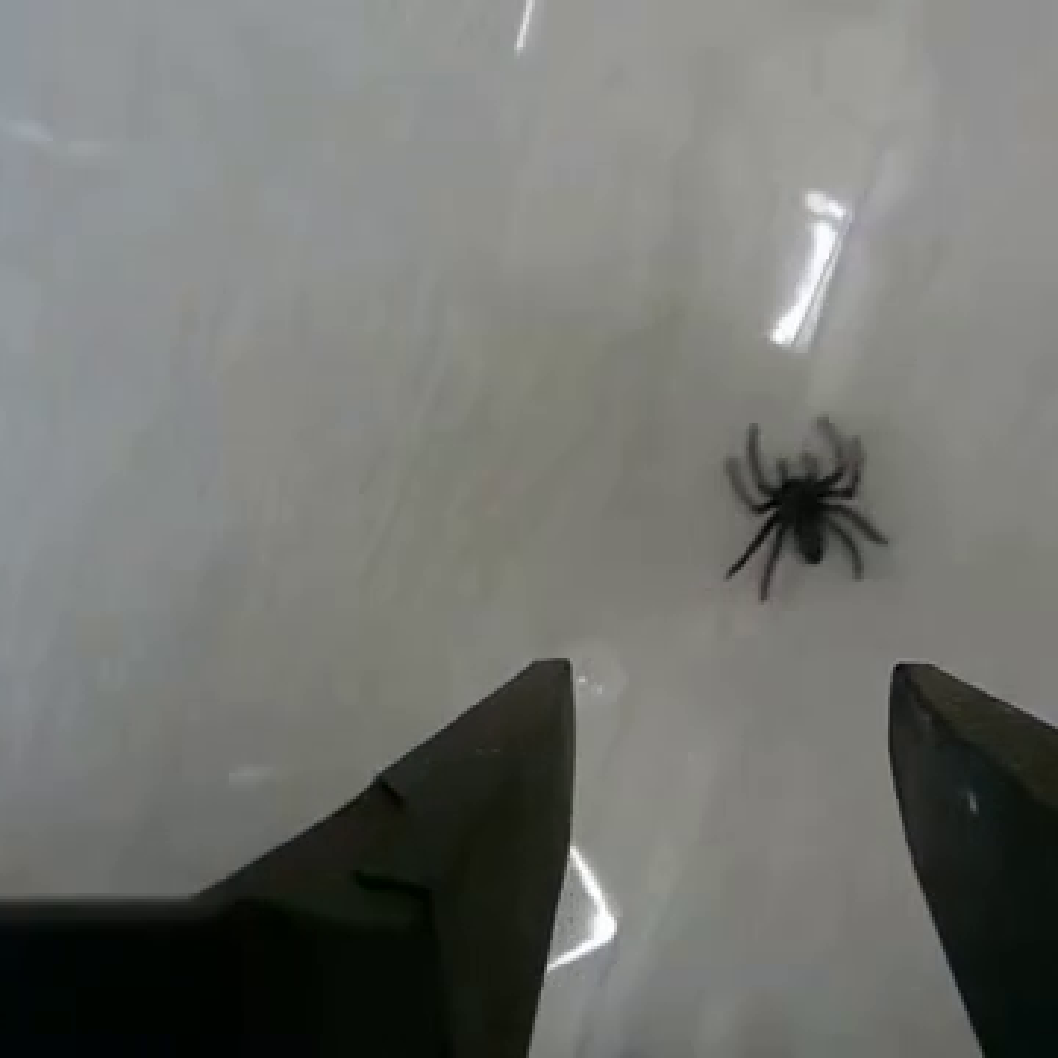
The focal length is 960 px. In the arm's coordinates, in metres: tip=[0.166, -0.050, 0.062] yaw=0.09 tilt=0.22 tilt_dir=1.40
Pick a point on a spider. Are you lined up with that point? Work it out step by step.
Spider: pixel (797, 506)
Going straight down, the gripper lands at: (683, 587)
Error right in the picture ≈ 0.021 m
Error up in the picture ≈ 0.015 m
Picture right, in the arm's axes = (cos(yaw), sin(yaw)) = (cos(0.09), sin(0.09)) = (0.996, 0.090)
Picture up, in the arm's axes = (-sin(yaw), cos(yaw)) = (-0.090, 0.996)
Move = error right * picture right + error up * picture up = 0.021 * (0.996, 0.090) + 0.015 * (-0.090, 0.996) = (0.020, 0.017) m
Goal = tip + move = (0.166, -0.050) + (0.020, 0.017) = (0.186, -0.033) m
Length of the move = sqrt(0.020^2 + 0.017^2) = 0.026 m
Lined up (within 0.02 m)? 0.026 >= 0.02, so no
